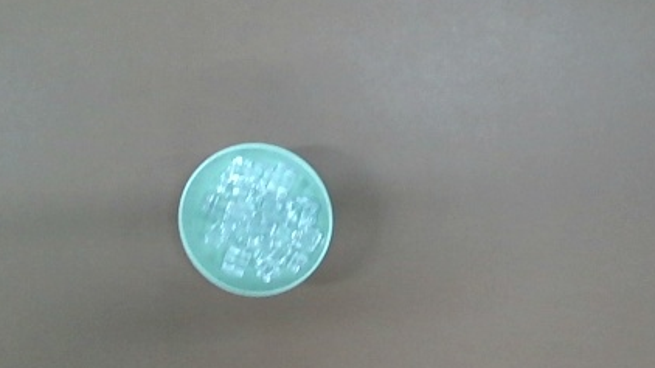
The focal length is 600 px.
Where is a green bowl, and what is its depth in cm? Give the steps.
Pixel: (255, 213)
Edges: (179, 219), (332, 219)
Span in the image = 332 - 179 = 153 px
Real span ≈ 13.5 cm
Depth = focal length · real span / span in the image = 600 · 13.5 / 153 = 52.9 cm
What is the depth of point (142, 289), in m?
0.58
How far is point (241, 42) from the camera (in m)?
0.56
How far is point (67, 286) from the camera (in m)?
0.58
